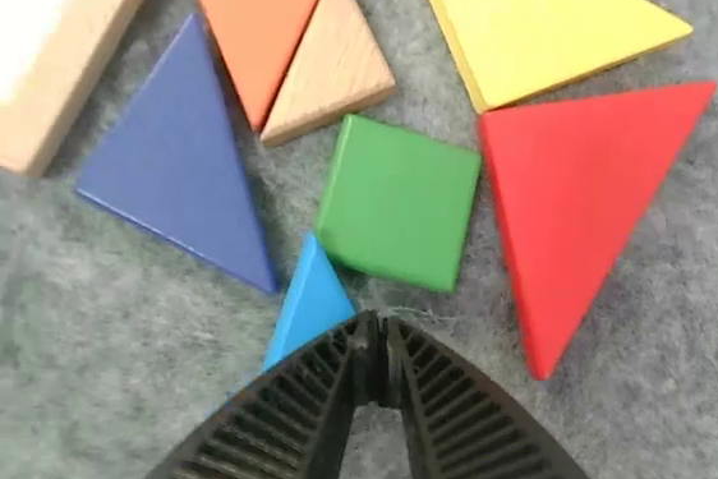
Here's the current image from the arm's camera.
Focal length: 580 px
When handing tools across in bottom-to-top image order, which of the red triangle at (578, 167) or the yellow triangle at (532, 21) passes over first?
=> the red triangle
Would it be a mistake to describe the red triangle at (578, 167) as being to the right of the green square in this photo?
=> no
Which of the blue triangle at (166, 170) or the green square would a right-to-left scan of the image pass over first?
=> the green square
Scanning sideways across the image, starting from which edge, right or left, would the blue triangle at (166, 170) turn up later?
=> right
To tow the red triangle at (578, 167) further from the centre of the photo, which side of it should the rope be tied to, right or left?
=> right
